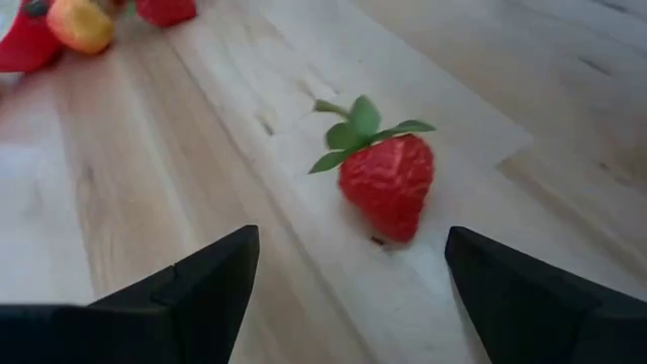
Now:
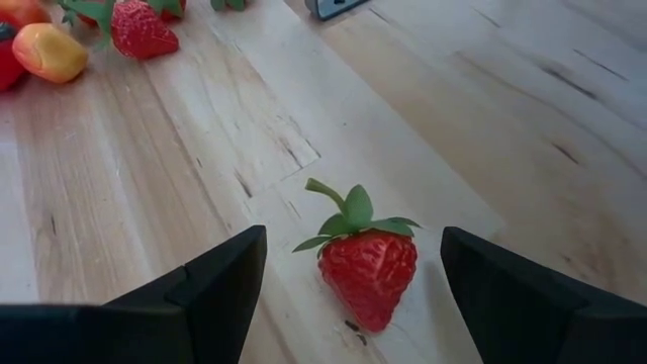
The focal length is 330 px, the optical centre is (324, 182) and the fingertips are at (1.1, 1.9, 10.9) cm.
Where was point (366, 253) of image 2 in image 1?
[382, 161]
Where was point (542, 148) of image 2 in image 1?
[569, 64]
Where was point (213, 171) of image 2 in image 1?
[235, 114]
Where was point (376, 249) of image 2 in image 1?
[390, 153]
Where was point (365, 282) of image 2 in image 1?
[384, 191]
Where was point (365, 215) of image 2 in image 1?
[372, 121]
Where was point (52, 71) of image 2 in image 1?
[83, 40]
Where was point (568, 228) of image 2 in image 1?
[603, 135]
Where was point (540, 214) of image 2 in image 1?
[571, 126]
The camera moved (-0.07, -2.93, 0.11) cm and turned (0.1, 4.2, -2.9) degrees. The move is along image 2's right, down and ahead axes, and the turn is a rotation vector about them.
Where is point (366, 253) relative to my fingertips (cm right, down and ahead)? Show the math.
Same point in image 1: (382, 161)
Lens distortion: small
Corrected for the turn = (382, 161) rotated by (-0.1, -4.2, 2.9) degrees = (358, 164)
Parallax in y = 164 − 253 = -89 px
Pixels from centre = 164 − 182 = -18 px
Depth = (focal length × move down − pixels from centre × move ahead) / parallax = (330 × (-2.93) − (-18) × 0.11) / (-89) = (-966.9 − (-1.98)) / (-89) = -964.92 / (-89) = 10.8 cm
Right of the camera = (x − centre x) × depth / focal length = (366 − 324) × 10.8 / 330 = 1.4 cm
Down from the camera = (y − centre y) × depth / focal length = (253 − 182) × 10.8 / 330 = 2.3 cm
From the fingertips = (right, down, depth) − fingertips = (1.4, 2.3, 10.8) − (1.1, 1.9, 10.9) = (0.3, 0.4, -0.1) cm
Between the fingers? yes
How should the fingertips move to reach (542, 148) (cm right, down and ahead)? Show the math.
Same point in image 1: (569, 64)
Lens distortion: small
Corrected for the turn = (569, 64) rotated by (-0.1, -4.2, 2.9) degrees = (538, 82)
Parallax in y = 82 − 148 = -66 px
Pixels from centre = 82 − 182 = -100 px
Depth = (focal length × move down − pixels from centre × move ahead) / parallax = (330 × (-2.93) − (-100) × 0.11) / (-66) = (-966.9 − (-11)) / (-66) = -955.9 / (-66) = 14.5 cm
Right of the camera = (x − centre x) × depth / focal length = (542 − 324) × 14.5 / 330 = 9.6 cm
Down from the camera = (y − centre y) × depth / focal length = (148 − 182) × 14.5 / 330 = -1.5 cm
From the fingertips = (right, down, depth) − fingertips = (9.6, -1.5, 14.5) − (1.1, 1.9, 10.9) = (8.5, -3.4, 3.6) cm
Between the fingers? no
